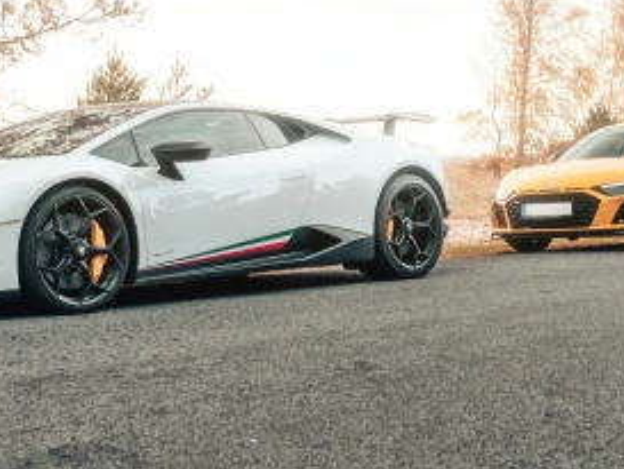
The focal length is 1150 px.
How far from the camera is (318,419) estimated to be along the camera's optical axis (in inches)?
152

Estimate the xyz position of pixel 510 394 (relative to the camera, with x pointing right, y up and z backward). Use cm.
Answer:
(73, -59, -419)

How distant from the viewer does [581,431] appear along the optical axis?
3613 millimetres

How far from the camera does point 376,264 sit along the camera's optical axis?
8.76 m

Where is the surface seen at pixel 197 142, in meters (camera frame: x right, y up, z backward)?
(-0.74, 0.61, -7.85)

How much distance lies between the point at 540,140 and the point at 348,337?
31612 mm

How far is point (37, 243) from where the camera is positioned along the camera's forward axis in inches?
271

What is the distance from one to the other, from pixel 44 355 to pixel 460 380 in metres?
1.92

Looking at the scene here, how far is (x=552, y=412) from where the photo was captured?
12.7 ft

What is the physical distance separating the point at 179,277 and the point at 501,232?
5229 millimetres

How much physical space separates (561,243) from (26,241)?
8207 mm

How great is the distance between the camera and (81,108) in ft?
27.9

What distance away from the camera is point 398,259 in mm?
8850

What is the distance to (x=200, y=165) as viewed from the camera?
7.67 metres

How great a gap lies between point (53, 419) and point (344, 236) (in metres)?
4.64

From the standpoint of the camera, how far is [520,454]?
11.0 ft

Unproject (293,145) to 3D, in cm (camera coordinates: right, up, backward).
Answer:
(-11, 64, -832)

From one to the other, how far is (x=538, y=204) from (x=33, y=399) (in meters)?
8.08
